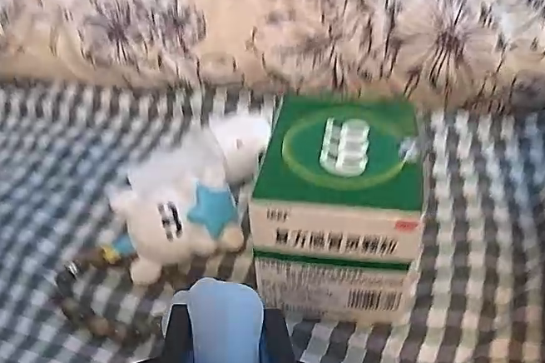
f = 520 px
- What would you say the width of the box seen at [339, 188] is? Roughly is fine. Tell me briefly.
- Best guess: 74 mm.
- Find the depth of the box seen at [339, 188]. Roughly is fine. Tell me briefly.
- Roughly 220 mm.
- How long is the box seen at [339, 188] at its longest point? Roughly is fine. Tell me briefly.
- Probably 114 mm.
